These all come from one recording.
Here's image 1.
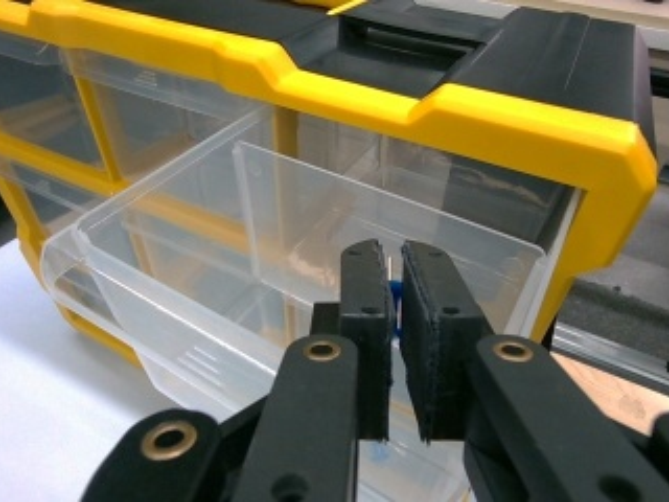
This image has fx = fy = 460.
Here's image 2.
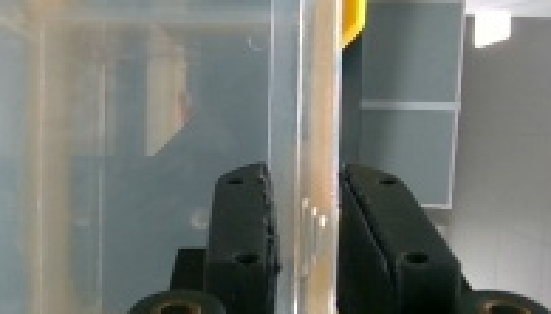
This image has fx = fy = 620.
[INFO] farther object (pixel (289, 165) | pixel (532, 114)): pixel (532, 114)
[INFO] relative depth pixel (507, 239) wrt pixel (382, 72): 22.1 in
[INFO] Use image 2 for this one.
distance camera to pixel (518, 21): 101.6 in
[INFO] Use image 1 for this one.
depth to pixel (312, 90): 6.5 in
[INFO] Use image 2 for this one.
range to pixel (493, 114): 108.5 in
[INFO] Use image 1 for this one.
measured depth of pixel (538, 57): 6.9 in
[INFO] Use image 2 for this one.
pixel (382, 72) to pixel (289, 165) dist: 83.6 in
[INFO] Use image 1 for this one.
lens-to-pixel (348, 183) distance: 5.9 in
